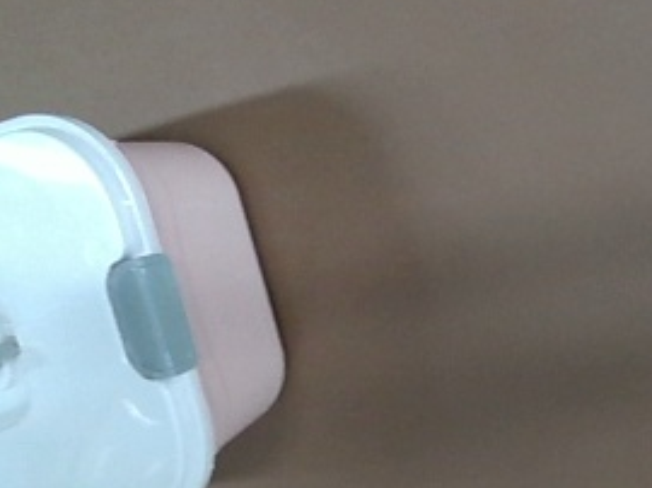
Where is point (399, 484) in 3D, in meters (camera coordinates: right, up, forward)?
(0.051, -0.166, 0.636)

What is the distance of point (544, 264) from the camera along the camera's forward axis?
0.56m

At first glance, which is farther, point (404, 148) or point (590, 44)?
point (404, 148)

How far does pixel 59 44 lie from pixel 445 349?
350 millimetres

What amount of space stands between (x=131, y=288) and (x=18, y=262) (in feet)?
0.26

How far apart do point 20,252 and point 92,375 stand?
7.9cm

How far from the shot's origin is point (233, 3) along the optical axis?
63.3 centimetres

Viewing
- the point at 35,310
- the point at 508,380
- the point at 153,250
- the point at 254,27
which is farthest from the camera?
the point at 254,27

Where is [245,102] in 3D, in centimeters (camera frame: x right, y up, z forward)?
(-5.1, 9.2, 64.2)

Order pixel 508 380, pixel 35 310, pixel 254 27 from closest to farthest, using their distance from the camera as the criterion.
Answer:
pixel 35 310, pixel 508 380, pixel 254 27

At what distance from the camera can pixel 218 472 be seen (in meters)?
0.71

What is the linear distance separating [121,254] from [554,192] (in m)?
0.25

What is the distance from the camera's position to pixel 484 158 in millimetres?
569

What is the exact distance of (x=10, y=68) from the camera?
730mm

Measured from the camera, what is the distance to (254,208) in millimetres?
652

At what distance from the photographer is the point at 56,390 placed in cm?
55.2

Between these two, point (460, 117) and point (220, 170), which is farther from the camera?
point (220, 170)

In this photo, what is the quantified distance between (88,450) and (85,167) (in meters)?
0.16

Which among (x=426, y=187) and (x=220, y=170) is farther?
(x=220, y=170)

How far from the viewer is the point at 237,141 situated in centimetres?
65.0

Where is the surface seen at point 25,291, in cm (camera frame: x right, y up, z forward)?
(-16.5, -2.8, 55.1)

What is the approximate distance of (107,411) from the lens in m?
0.54

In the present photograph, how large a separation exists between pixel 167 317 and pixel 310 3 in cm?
22.6
